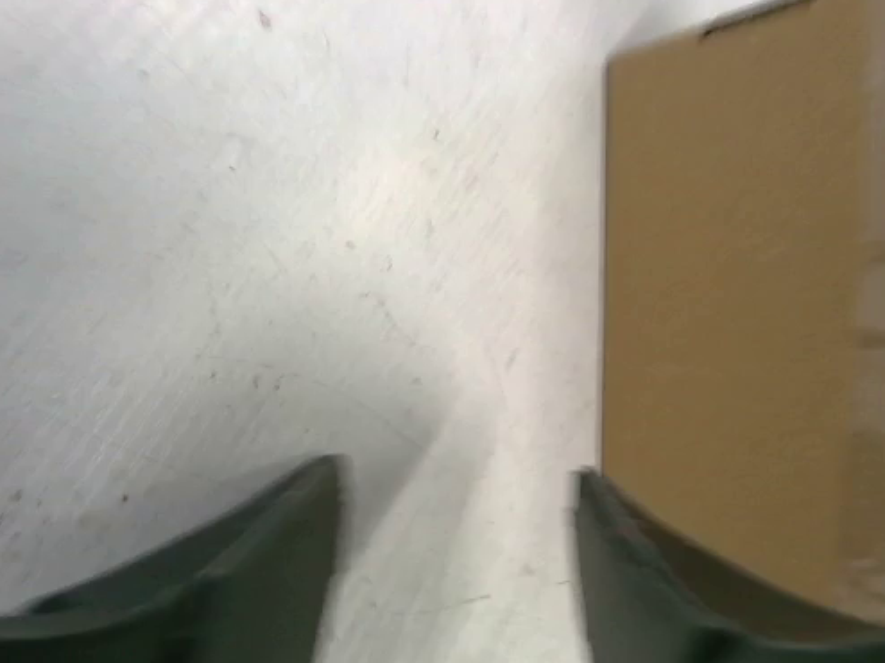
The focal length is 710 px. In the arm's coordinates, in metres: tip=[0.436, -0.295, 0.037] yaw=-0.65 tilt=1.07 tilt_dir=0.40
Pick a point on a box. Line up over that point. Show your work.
Box: pixel (792, 221)
Going straight down, the gripper lands at: (392, 469)
Offset right in the picture ≈ 0.074 m
Offset up in the picture ≈ 0.060 m
Picture right, in the arm's axes = (cos(yaw), sin(yaw)) = (cos(-0.65), sin(-0.65)) = (0.796, -0.605)
Picture up, in the arm's axes = (-sin(yaw), cos(yaw)) = (0.605, 0.796)
Move = offset right × picture right + offset up × picture up = 0.074 × (0.796, -0.605) + 0.060 × (0.605, 0.796) = (0.095, 0.003) m
Goal = tip + move = (0.436, -0.295) + (0.095, 0.003) = (0.531, -0.292) m
Distance to move = √(0.095² + 0.003²) = 0.095 m
Lined up before moving (within 0.02 m)? 0.095 ≥ 0.02, so no
